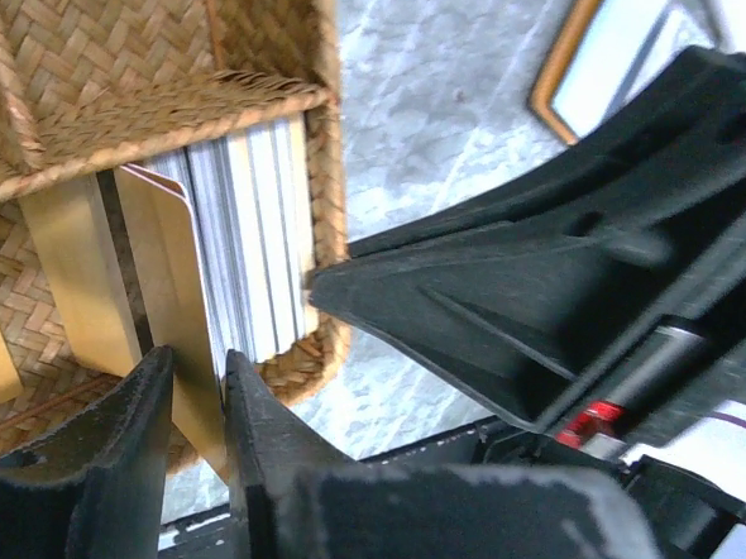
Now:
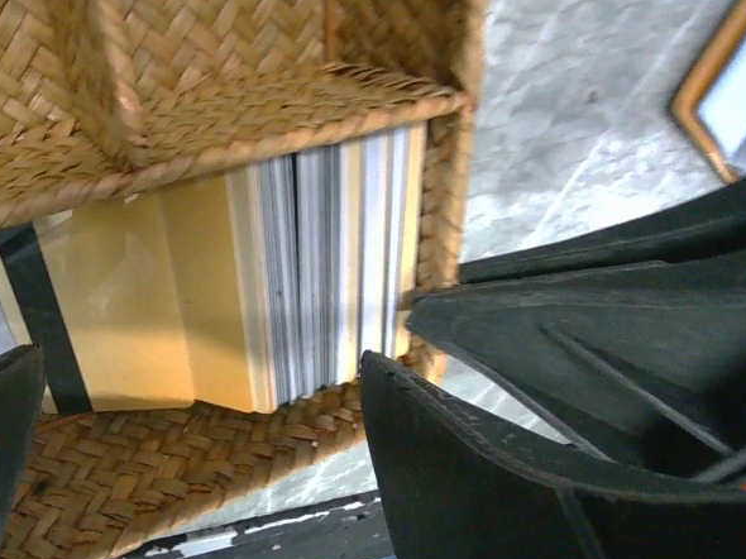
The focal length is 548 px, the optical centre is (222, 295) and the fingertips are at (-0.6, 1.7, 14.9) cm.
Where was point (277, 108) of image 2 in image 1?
[167, 112]
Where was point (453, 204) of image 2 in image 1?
[334, 187]
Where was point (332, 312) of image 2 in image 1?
[242, 294]
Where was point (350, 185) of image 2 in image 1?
[242, 176]
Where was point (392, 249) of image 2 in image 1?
[289, 233]
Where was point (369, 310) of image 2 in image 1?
[277, 291]
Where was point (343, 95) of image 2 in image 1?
[226, 98]
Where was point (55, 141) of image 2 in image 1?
out of view
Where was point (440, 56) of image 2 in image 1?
[306, 58]
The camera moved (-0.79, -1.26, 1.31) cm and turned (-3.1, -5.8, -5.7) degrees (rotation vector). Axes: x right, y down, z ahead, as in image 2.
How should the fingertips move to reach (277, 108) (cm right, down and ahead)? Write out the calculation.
Same point in image 1: (167, 112)
Lens distortion: small
Without the rotation = (167, 112) rotated by (3.1, 5.8, 5.7) degrees = (242, 77)
Parallax in x = 242 - 277 = -35 px
Pixels from centre = 242 - 222 = 20 px
Depth = (focal length × move right - pixels from centre × move ahead) / parallax = (548 × (-0.79) - 20 × 1.31) / (-35) = (-432.92 - 26.2) / (-35) = -459.12 / (-35) = 13.1 cm
Right of the camera = (x - centre x) × depth / focal length = (277 - 222) × 13.1 / 548 = 1.3 cm
Down from the camera = (y - centre y) × depth / focal length = (108 - 295) × 13.1 / 548 = -4.5 cm
Offset = (right, down, depth) - fingertips = (1.3, -4.5, 13.1) - (-0.6, 1.7, 14.9) = (1.9, -6.2, -1.8) cm
Would closing now pinch that exact spot? no
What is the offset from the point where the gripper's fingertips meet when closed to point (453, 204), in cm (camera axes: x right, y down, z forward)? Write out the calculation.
Same point in image 1: (334, 187)
Lens distortion: small
Without the rotation = (334, 187) rotated by (3.1, 5.8, 5.7) degrees = (407, 167)
Parallax in x = 407 - 453 = -46 px
Pixels from centre = 407 - 222 = 185 px
Depth = (focal length × move right - pixels from centre × move ahead) / parallax = (548 × (-0.79) - 185 × 1.31) / (-46) = (-432.92 - 242.35) / (-46) = -675.27 / (-46) = 14.7 cm
Right of the camera = (x - centre x) × depth / focal length = (453 - 222) × 14.7 / 548 = 6.2 cm
Down from the camera = (y - centre y) × depth / focal length = (204 - 295) × 14.7 / 548 = -2.4 cm
Offset = (right, down, depth) - fingertips = (6.2, -2.4, 14.7) - (-0.6, 1.7, 14.9) = (6.8, -4.1, -0.2) cm
Would closing now pinch that exact spot? no
